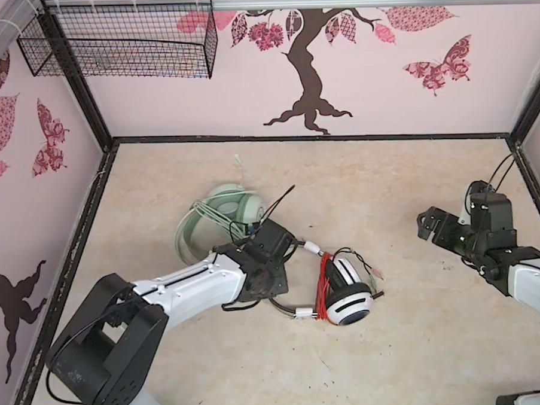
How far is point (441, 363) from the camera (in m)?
0.847
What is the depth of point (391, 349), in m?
0.870
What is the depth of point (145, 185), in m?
1.130
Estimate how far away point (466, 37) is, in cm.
106.1
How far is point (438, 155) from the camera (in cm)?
119.9
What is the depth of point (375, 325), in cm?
89.3
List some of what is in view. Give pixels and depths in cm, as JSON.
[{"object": "black wire basket", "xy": [162, 40], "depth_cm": 80.6}]
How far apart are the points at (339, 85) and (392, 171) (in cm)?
27.0
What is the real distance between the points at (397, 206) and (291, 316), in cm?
39.3
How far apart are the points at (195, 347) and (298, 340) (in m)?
0.213
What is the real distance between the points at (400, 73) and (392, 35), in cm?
12.0
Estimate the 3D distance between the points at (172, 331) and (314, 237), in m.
0.378
